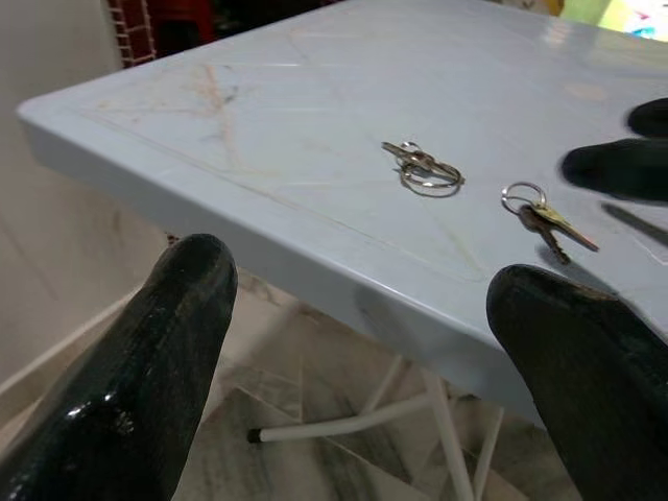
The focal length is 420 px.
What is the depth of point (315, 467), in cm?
82.7
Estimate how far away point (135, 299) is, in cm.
7.1
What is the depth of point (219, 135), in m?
0.311
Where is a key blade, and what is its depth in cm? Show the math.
Position in the image: (544, 211)
Edges: (536, 204), (597, 250)
Size in pixels = sqrt((597 - 536)^2 + (250 - 204)^2) = 76 px
Real size: about 4.4 cm
Depth = focal length * real size / size in pixels = 420 * 4.4 / 76 = 24.3 cm
